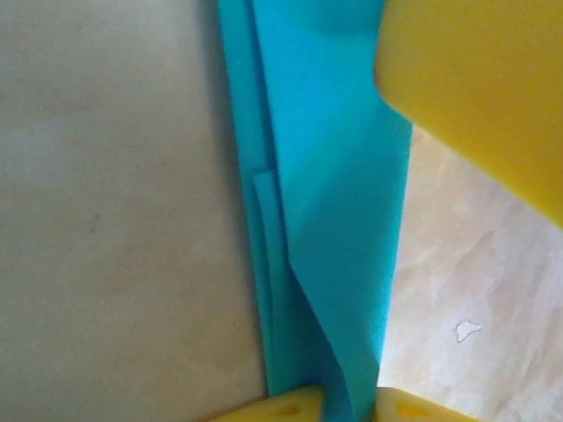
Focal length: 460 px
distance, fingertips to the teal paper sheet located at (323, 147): 5.4 centimetres
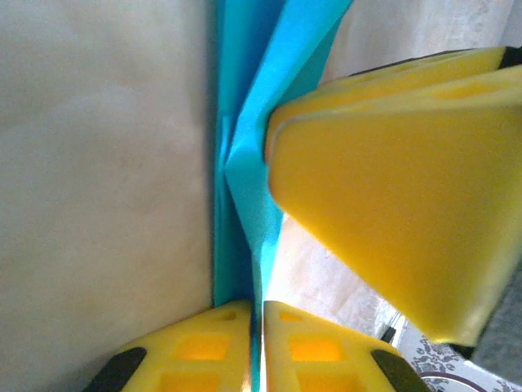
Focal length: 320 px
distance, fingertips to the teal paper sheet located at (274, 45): 7.2 centimetres
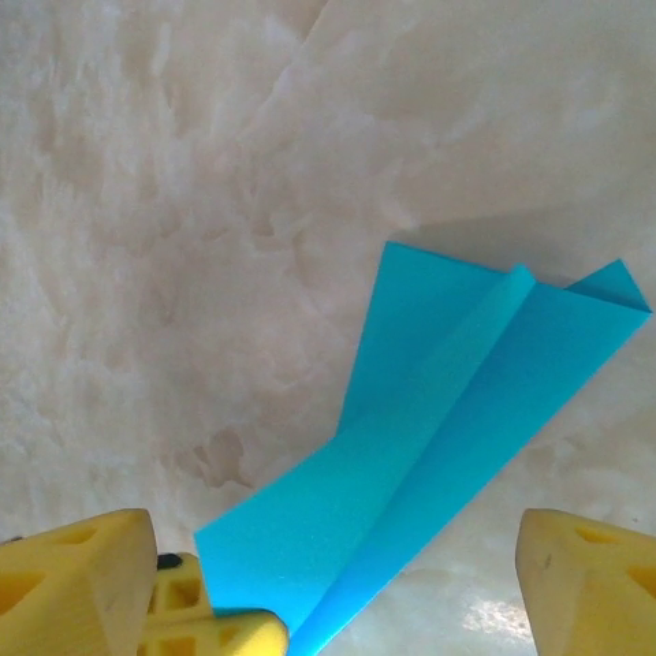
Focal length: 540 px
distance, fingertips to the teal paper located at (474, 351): 6.8 centimetres
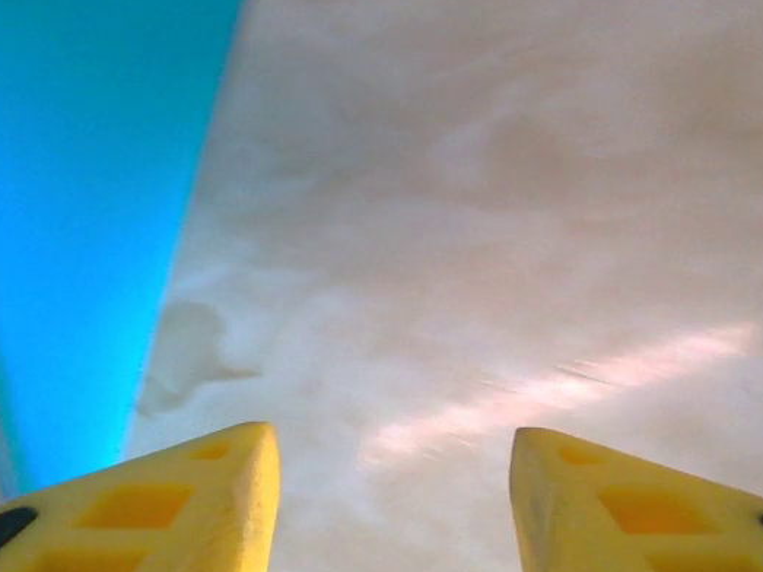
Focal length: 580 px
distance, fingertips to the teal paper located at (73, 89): 11.1 centimetres
